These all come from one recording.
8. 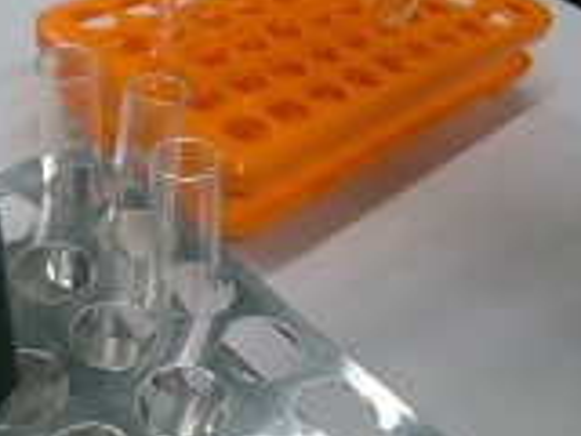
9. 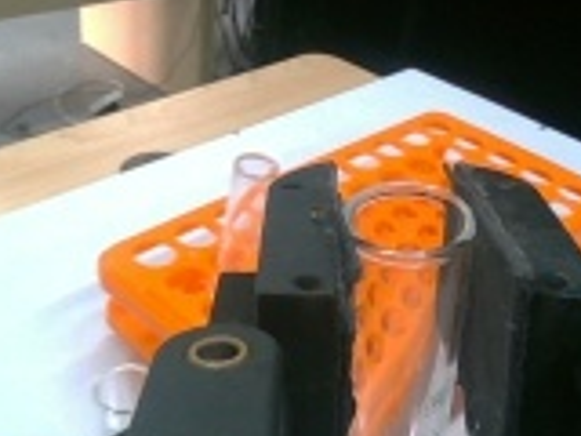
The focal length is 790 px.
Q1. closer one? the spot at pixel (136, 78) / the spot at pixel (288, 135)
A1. spot at pixel (288, 135)

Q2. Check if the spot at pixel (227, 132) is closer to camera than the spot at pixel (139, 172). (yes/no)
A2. no

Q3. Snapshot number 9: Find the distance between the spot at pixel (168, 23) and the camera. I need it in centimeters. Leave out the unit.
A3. 200.2

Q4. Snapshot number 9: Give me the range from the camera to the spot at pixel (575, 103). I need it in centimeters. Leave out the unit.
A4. 121.5

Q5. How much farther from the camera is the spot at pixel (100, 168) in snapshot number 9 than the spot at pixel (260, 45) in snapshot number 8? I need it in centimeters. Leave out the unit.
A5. 17.7

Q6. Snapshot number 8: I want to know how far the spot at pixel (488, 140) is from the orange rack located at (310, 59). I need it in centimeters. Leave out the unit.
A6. 11.9

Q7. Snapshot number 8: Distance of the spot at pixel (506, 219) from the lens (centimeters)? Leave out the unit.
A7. 35.4

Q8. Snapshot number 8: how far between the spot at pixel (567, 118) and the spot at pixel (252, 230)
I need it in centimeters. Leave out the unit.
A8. 22.3

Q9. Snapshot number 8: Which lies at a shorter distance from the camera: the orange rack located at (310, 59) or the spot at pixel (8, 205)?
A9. spot at pixel (8, 205)

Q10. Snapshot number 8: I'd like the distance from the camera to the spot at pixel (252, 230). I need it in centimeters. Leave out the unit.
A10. 30.1

